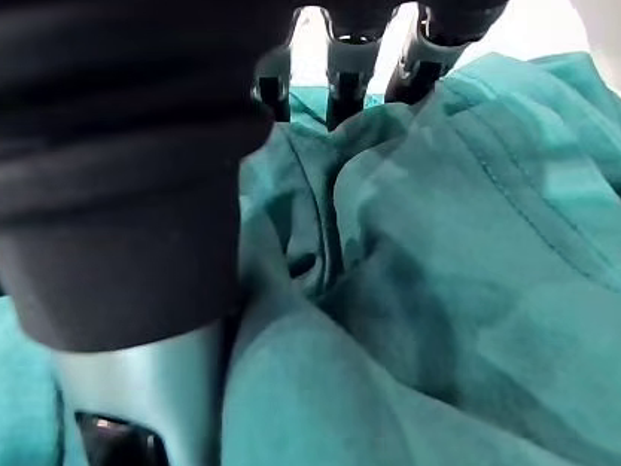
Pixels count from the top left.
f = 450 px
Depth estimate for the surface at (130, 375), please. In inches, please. 2.4 in.
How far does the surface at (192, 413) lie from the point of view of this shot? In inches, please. 2.6 in.
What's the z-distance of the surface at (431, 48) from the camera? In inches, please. 4.5 in.
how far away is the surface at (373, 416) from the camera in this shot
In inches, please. 2.7 in.
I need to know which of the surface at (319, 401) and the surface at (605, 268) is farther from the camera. The surface at (605, 268).
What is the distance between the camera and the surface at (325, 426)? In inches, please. 2.5 in.
